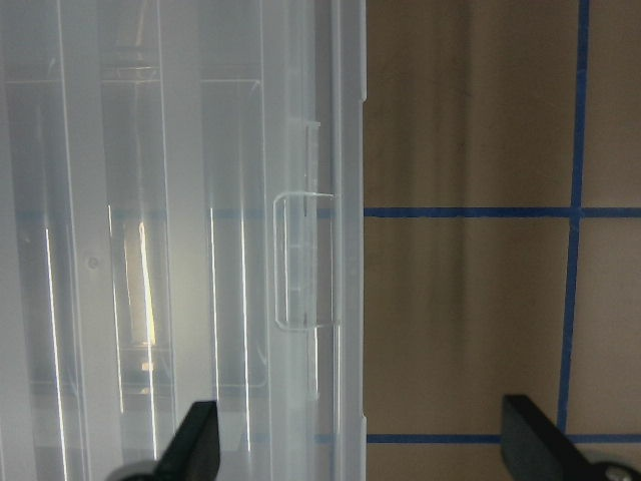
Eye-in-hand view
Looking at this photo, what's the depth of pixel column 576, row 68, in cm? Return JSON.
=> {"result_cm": 44.7}
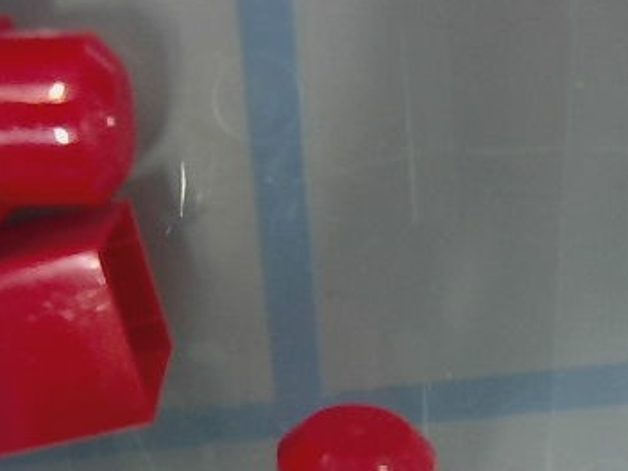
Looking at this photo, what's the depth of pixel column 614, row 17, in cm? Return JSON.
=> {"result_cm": 15.6}
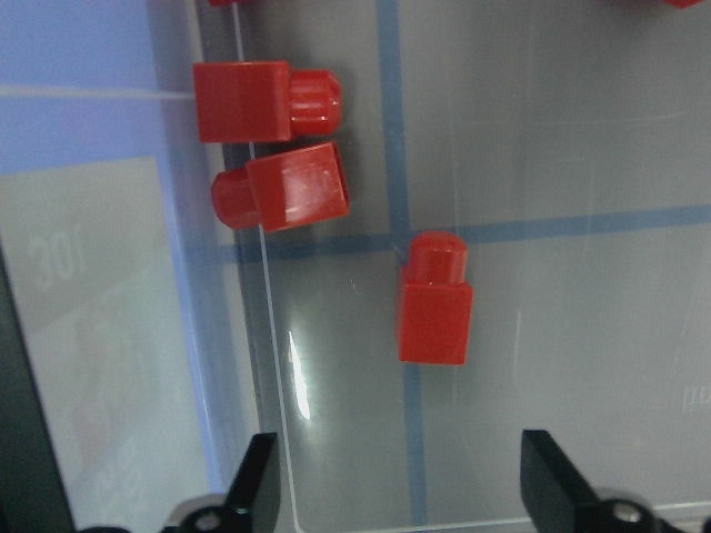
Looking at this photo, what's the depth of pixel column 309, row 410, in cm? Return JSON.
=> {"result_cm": 28.1}
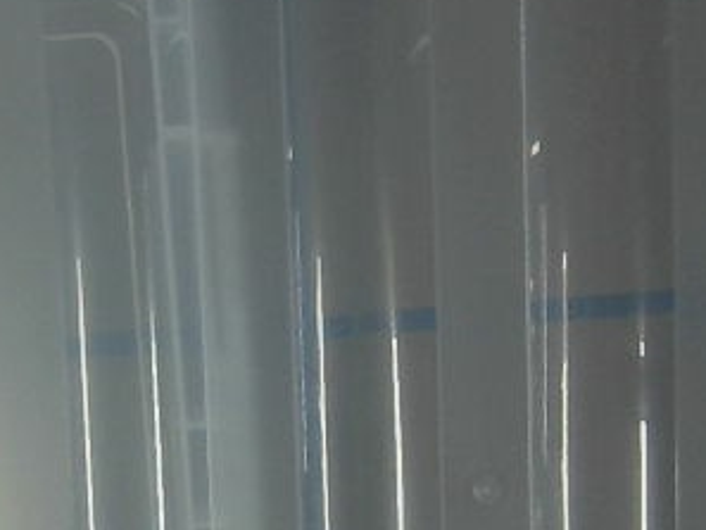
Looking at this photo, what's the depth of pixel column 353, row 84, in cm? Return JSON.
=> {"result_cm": 29.7}
